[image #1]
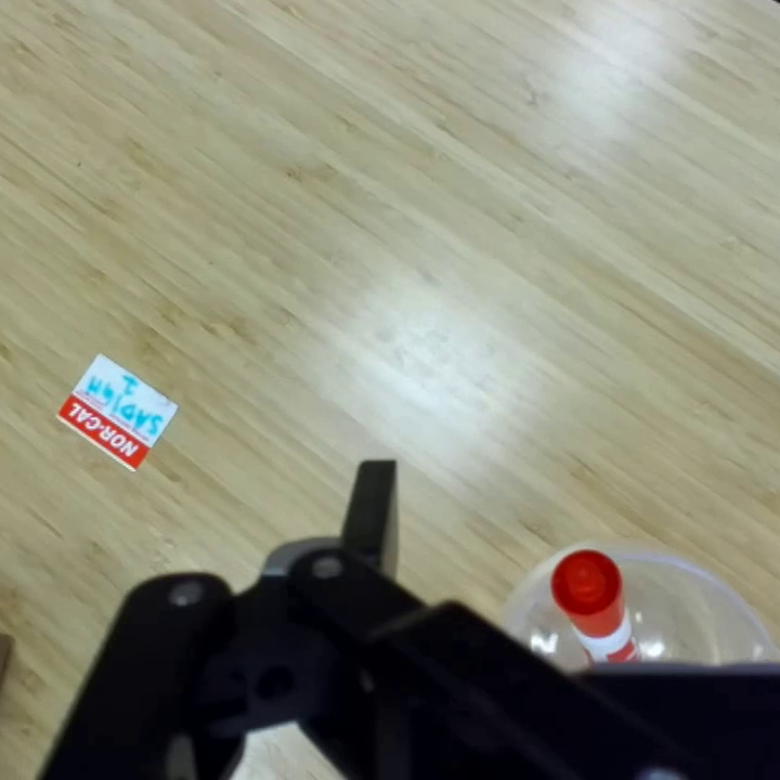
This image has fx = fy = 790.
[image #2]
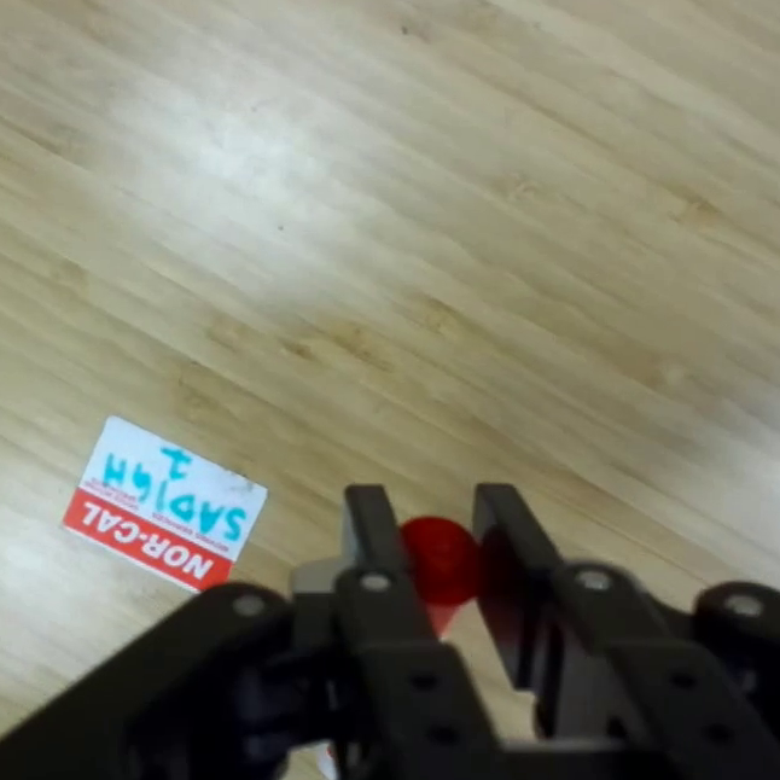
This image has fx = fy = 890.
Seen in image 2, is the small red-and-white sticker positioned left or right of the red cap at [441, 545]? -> left
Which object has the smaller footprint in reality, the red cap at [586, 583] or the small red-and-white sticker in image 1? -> red cap
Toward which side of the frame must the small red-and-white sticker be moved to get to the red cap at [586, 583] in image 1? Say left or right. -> right
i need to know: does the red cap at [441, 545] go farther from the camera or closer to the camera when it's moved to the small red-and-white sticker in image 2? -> farther
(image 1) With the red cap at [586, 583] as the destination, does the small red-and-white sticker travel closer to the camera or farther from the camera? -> closer
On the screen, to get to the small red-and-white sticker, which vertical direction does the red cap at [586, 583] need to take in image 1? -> up
